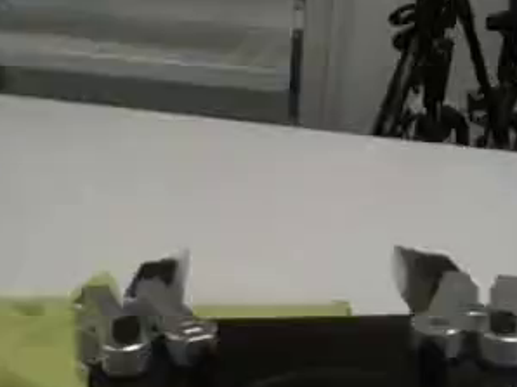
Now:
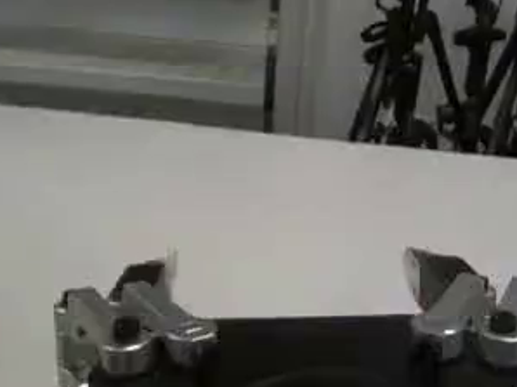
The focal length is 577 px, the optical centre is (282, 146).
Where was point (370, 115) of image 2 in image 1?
[398, 101]
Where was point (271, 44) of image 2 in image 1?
[297, 27]
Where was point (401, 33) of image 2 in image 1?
[431, 18]
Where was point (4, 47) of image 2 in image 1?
[30, 33]
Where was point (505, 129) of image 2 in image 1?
out of view
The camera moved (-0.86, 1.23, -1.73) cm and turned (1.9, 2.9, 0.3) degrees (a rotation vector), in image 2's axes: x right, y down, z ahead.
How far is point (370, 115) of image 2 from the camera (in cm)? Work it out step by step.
In image 1: (398, 101)
Lens distortion: small
Without the rotation = (398, 101) rotated by (-1.9, -2.9, -0.3) degrees = (368, 120)
Parallax in y = 120 - 115 = 5 px, too small to triangulate
Depth: about 116.6 cm
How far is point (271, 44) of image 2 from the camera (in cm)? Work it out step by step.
In image 1: (297, 27)
Lens distortion: small
Without the rotation = (297, 27) rotated by (-1.9, -2.9, -0.3) degrees = (267, 47)
Parallax in x = 267 - 271 = -4 px, too small to triangulate
Depth: about 96.0 cm
